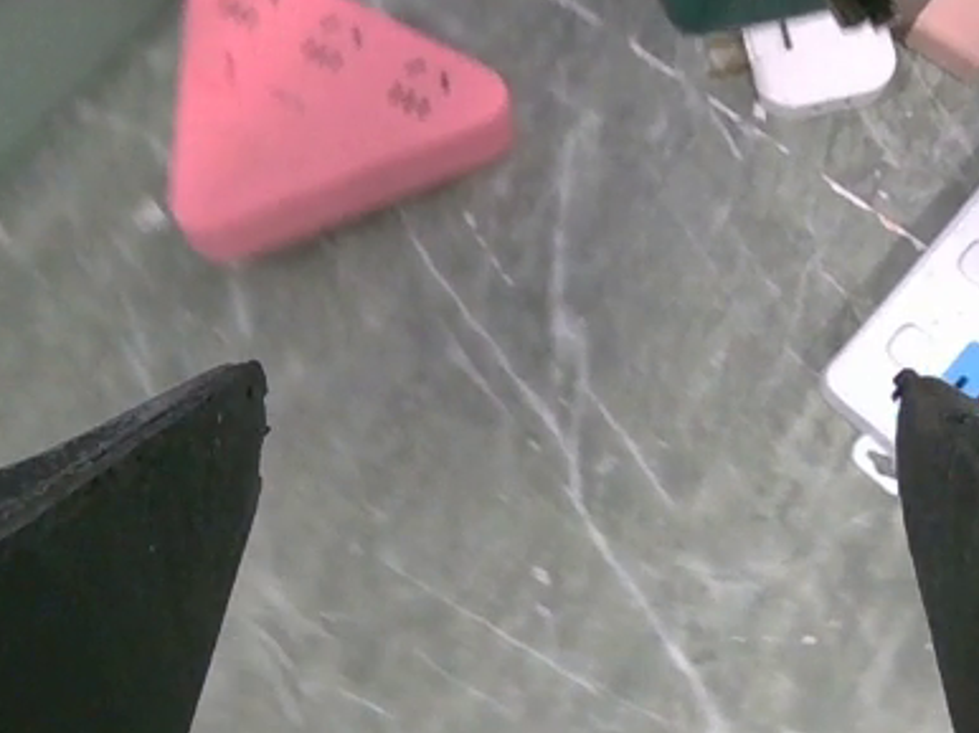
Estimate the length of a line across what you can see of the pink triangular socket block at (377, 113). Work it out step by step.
True size ≈ 13.0 cm
Opposite edges: (178, 95), (512, 126)
Size in pixels = √((512 − 178)² + (126 − 95)²) = 335 px
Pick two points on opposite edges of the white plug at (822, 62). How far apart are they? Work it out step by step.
True size ≈ 5.8 cm
Opposite edges: (755, 75), (897, 48)
Size in pixels = √((897 − 755)² + (75 − 48)²) = 145 px
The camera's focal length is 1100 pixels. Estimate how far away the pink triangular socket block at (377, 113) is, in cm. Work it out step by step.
Depth = focal length × true size ÷ size in pixels = 1100 × 13.0 ÷ 335 = 42.7 cm
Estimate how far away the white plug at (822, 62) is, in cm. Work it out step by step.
Depth = focal length × true size ÷ size in pixels = 1100 × 5.8 ÷ 145 = 44.0 cm
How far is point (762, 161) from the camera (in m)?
0.450
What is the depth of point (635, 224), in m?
0.447
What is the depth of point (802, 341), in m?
0.431
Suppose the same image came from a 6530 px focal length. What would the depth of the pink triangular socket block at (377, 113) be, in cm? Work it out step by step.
Depth = focal length × true size ÷ size in pixels = 6530 × 13.0 ÷ 335 = 253.4 cm
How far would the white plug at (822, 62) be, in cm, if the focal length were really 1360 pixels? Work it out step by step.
Depth = focal length × true size ÷ size in pixels = 1360 × 5.8 ÷ 145 = 54.4 cm
